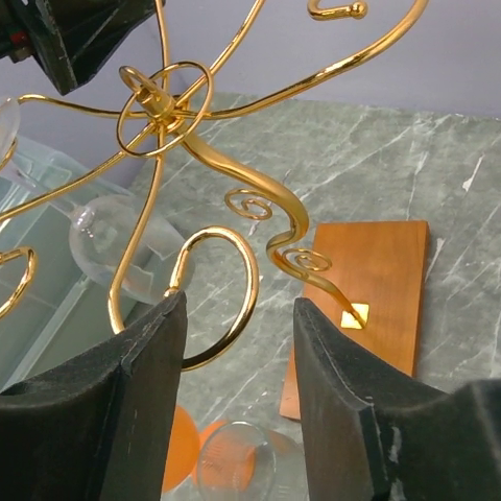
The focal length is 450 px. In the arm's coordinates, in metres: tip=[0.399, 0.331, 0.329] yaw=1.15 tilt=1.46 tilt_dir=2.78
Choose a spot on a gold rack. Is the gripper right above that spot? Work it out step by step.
Gold rack: pixel (171, 120)
Going straight down, the gripper lands at: (423, 450)
Gap right in the image: about -0.045 m
Gap up in the image: about 0.116 m
Image right, in the arm's axes = (cos(yaw), sin(yaw)) = (cos(1.15), sin(1.15)) = (0.408, 0.913)
Image up, in the arm's axes = (-sin(yaw), cos(yaw)) = (-0.913, 0.408)
Move = gap right * image right + gap up * image up = -0.045 * (0.408, 0.913) + 0.116 * (-0.913, 0.408) = (-0.124, 0.006) m
New position = tip + move = (0.399, 0.331) + (-0.124, 0.006) = (0.275, 0.337) m
Distance to move = sqrt((-0.124)^2 + 0.006^2) = 0.124 m
Lined up (within 0.02 m)? 0.124 >= 0.02, so no
